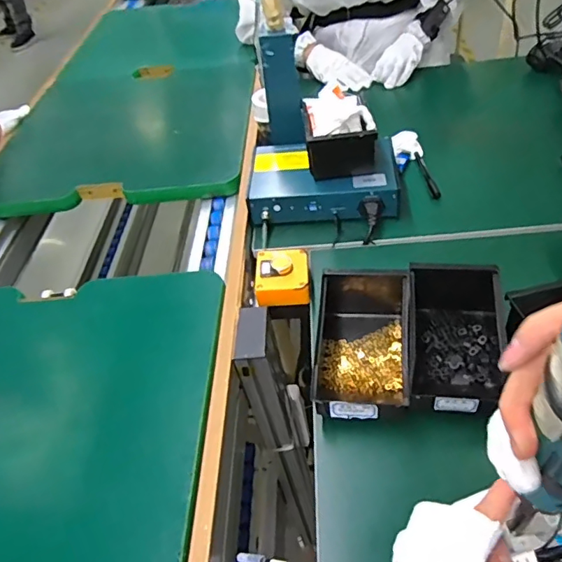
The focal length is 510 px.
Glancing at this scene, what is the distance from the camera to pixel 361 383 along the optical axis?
0.58 m

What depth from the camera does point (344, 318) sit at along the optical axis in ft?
2.15

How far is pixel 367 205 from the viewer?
767 millimetres

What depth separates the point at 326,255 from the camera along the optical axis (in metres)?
0.75

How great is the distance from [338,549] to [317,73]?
983 mm

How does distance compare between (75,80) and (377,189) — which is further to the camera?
(75,80)

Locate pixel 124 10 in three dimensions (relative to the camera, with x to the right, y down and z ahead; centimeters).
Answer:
(-46.5, -80.9, 161.7)

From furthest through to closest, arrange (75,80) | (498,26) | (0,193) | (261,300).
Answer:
(75,80)
(498,26)
(0,193)
(261,300)

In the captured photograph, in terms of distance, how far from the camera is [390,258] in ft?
2.35

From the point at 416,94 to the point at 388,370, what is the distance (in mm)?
744

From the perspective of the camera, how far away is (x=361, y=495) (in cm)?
50.4

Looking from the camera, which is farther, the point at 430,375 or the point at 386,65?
the point at 386,65

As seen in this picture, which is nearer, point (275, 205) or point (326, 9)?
point (275, 205)

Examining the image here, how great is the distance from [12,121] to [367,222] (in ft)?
2.62

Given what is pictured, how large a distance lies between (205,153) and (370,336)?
1367mm

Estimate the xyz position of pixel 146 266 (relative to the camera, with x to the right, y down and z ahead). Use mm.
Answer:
(-551, -55, 2146)

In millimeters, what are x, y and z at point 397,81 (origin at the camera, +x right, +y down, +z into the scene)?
(249, -423, 1100)

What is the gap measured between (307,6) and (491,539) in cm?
119.4

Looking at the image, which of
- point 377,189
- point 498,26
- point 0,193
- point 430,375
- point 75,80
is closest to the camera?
point 430,375

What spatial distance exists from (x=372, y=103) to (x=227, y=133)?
807 millimetres

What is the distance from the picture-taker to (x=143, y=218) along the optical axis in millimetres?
1462

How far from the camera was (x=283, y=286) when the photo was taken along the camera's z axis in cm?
67.5

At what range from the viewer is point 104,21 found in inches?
59.47
